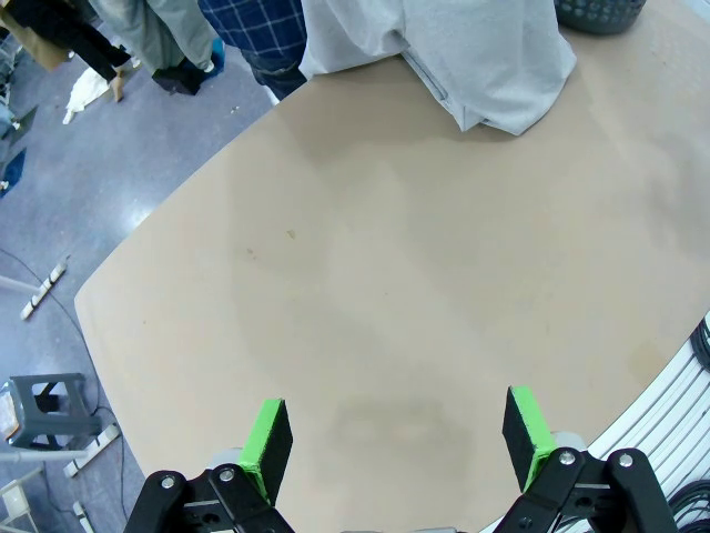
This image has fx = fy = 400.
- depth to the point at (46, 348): 169 cm
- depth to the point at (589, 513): 8 cm
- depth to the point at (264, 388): 44 cm
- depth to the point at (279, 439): 13 cm
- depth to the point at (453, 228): 43 cm
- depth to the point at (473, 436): 38 cm
